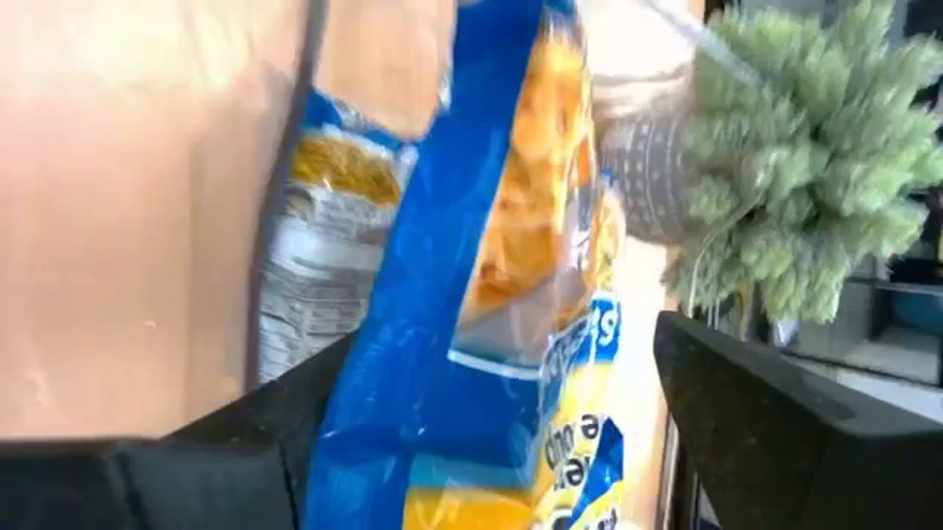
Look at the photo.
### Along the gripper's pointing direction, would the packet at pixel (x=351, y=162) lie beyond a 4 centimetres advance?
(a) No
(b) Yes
(b)

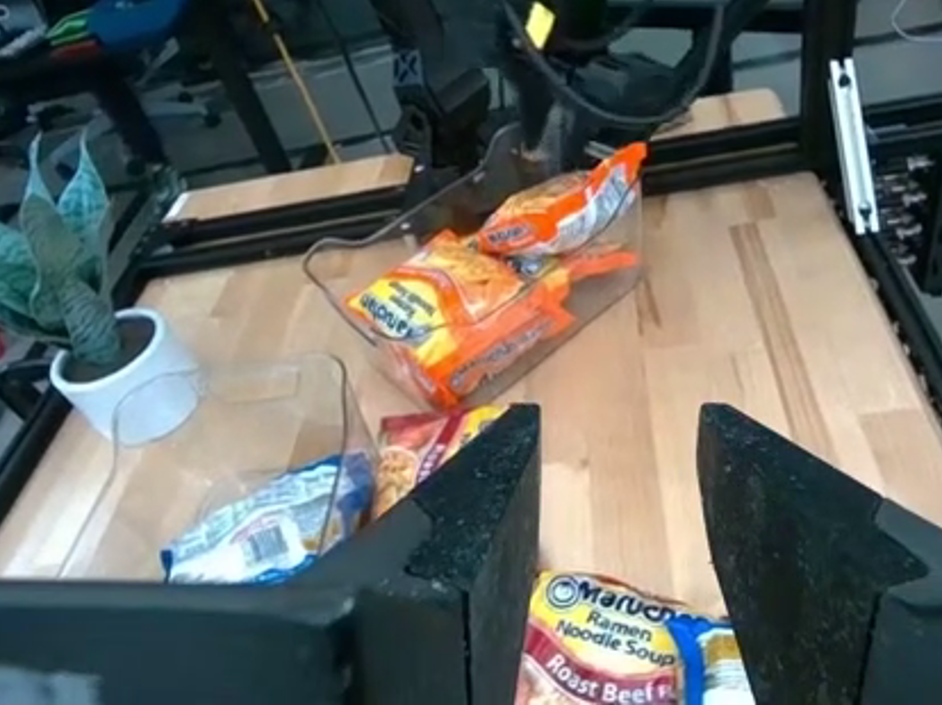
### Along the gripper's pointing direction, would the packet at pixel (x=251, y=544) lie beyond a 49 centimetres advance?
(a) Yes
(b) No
(b)

